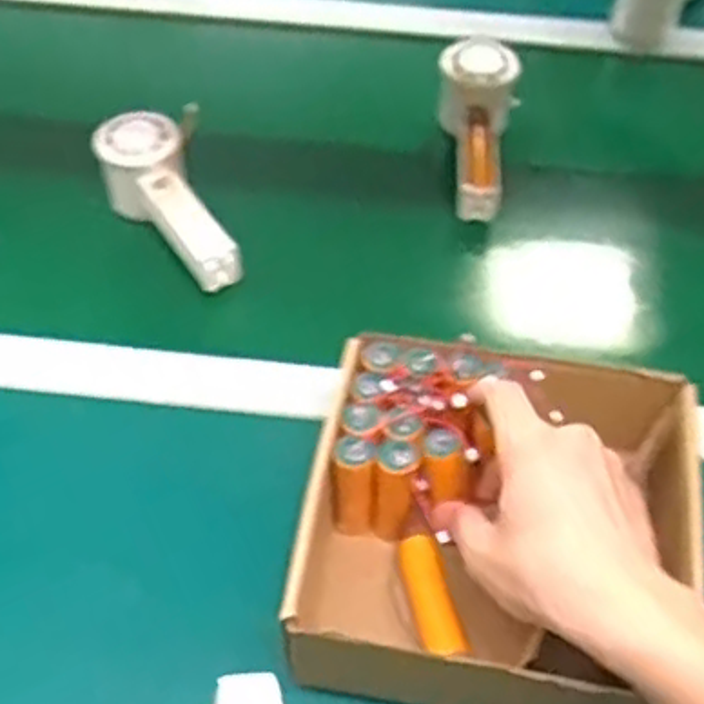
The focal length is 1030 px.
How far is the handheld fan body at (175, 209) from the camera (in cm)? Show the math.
Edges: (153, 111), (206, 293)
Real size ~ 13.3 cm
Apparent size = sqrt((206 - 153)**2 + (293 - 111)**2) = 190 px
Distance = focal length * real size / apparent size = 1030 * 13.3 / 190 = 72.1 cm
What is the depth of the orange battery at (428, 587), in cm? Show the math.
Edges: (409, 535), (448, 657)
Real size ~ 6.9 cm
Apparent size = sqrt((448 - 409)**2 + (657 - 535)**2) = 128 px
Distance = focal length * real size / apparent size = 1030 * 6.9 / 128 = 55.5 cm
